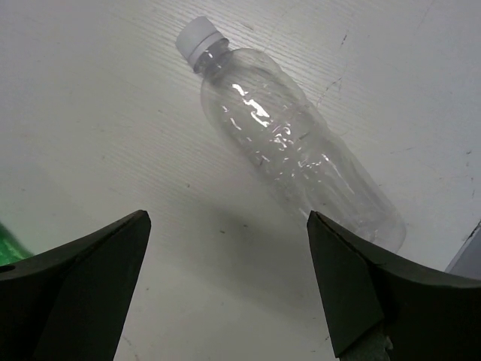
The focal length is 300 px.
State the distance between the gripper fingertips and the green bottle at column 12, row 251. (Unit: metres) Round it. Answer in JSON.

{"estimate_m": 0.27}

